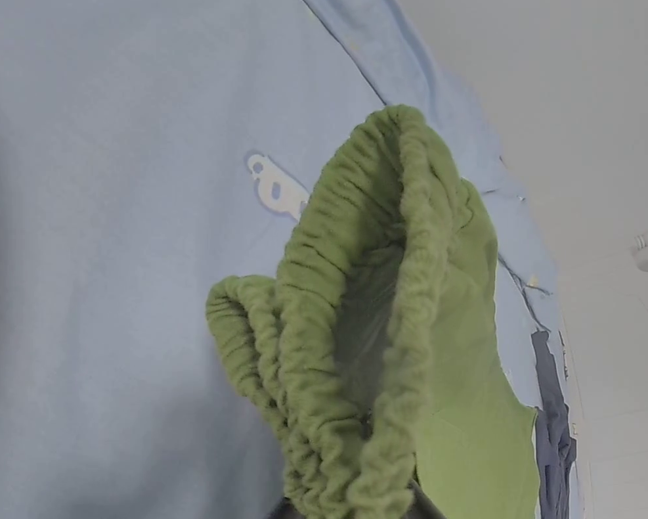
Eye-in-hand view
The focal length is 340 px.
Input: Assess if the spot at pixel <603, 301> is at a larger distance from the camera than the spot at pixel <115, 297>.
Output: Yep
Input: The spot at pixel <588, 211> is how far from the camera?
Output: Approx. 126.9 centimeters
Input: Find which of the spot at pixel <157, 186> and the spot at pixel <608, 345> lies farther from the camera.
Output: The spot at pixel <608, 345>
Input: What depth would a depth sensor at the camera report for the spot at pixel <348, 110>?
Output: Approx. 31.2 centimeters
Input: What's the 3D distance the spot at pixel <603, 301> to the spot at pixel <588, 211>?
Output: Approx. 48.7 centimeters
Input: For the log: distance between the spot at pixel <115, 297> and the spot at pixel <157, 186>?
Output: Approx. 5.2 centimeters
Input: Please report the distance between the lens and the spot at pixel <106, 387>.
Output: Approx. 9.3 centimeters
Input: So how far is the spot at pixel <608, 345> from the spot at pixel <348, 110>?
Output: Approx. 117.7 centimeters
